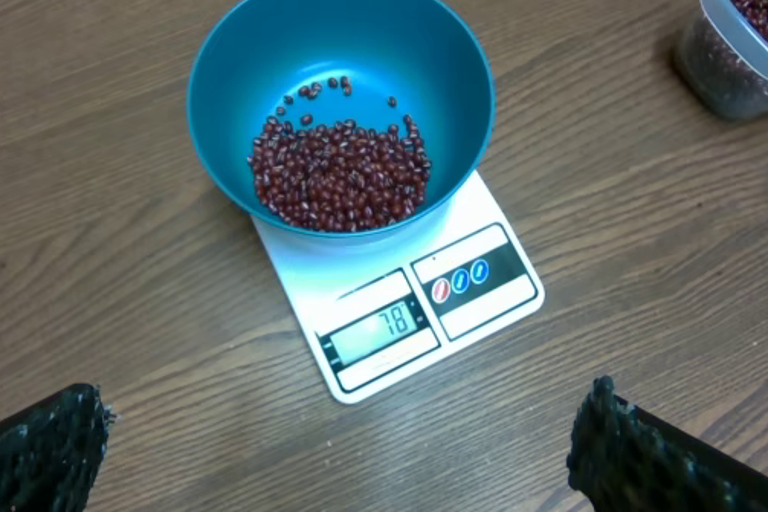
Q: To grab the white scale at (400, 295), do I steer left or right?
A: Looks like right.
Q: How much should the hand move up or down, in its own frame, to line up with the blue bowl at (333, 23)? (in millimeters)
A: In the tool frame, the vertical correction needed to align with the blue bowl at (333, 23) is 56 millimeters up.
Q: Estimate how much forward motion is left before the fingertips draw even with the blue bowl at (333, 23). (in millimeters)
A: The blue bowl at (333, 23) is 280 millimeters ahead.
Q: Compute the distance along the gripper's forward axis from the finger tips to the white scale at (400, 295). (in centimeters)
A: About 19.9 centimeters along the axis.
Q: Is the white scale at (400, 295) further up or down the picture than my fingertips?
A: In the picture, the white scale at (400, 295) appears further up.
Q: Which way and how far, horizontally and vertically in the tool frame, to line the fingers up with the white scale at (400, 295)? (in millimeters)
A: Move 35 millimeters to the right and 101 millimeters down.
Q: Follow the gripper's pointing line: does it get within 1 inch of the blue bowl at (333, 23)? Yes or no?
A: No
